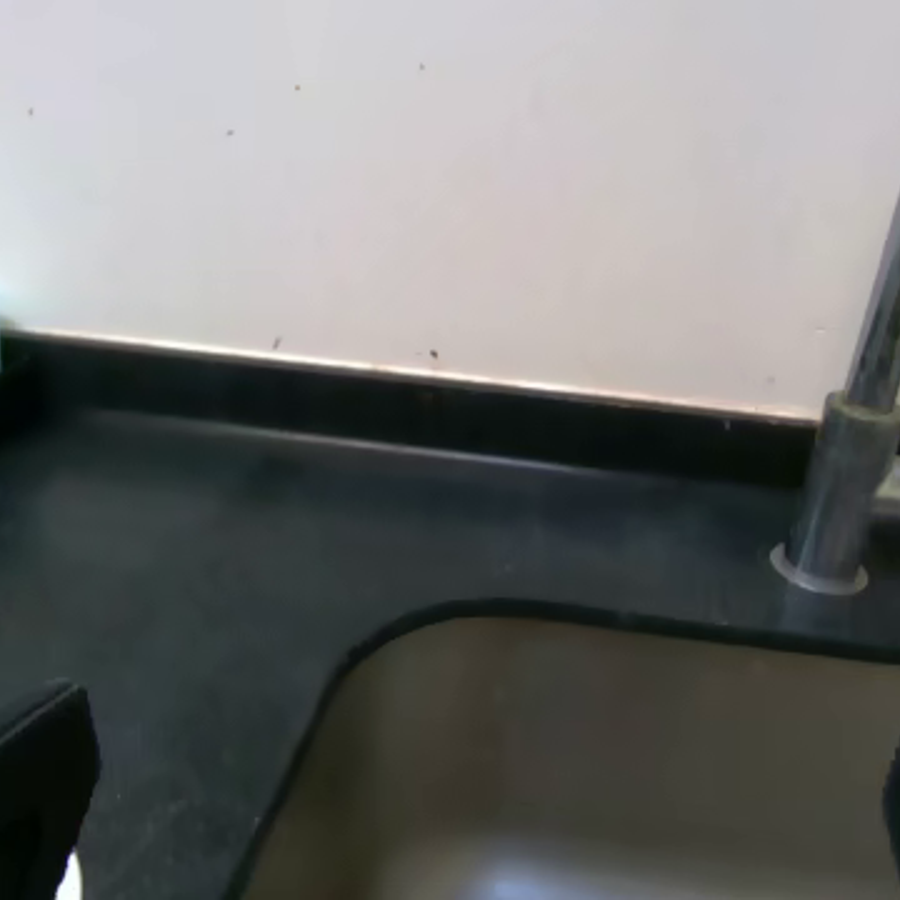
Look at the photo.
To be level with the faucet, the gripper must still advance 263 millimeters.
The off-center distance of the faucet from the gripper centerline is 172 millimeters to the right.
